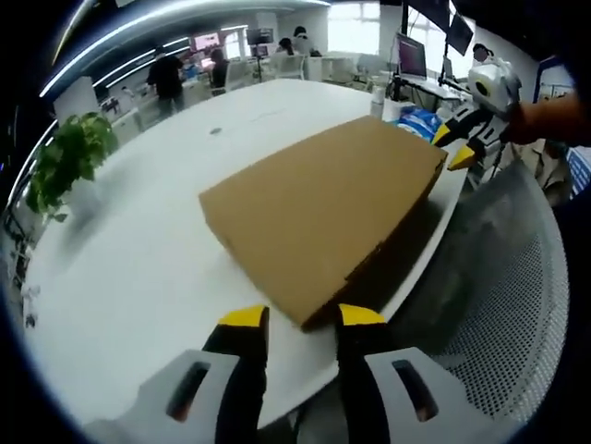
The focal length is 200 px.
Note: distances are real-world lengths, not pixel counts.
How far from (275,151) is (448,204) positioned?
0.355 meters

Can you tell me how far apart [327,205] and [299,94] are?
753 millimetres

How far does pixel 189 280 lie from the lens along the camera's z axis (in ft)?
0.691

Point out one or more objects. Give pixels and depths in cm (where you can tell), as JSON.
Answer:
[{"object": "closed brown cardboard shoe box", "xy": [322, 199], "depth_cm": 16.7}, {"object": "white round table", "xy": [129, 268]}]

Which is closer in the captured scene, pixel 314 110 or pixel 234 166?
pixel 234 166

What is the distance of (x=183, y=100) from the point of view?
6.492ft

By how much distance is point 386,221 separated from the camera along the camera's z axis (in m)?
0.149

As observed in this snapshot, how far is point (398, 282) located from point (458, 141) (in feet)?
1.903

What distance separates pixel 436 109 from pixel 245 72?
2463 millimetres

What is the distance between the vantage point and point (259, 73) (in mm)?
2969

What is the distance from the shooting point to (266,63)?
109.37 inches

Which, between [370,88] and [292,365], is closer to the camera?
[292,365]

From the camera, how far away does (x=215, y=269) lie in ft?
0.727

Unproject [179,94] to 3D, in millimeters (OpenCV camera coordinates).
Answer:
(-1695, -1722, 1860)

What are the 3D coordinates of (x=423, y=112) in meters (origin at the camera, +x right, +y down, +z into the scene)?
(0.355, -0.317, 0.428)

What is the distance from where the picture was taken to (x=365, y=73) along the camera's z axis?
3.388 m

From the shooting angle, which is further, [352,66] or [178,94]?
[352,66]

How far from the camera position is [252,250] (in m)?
0.140
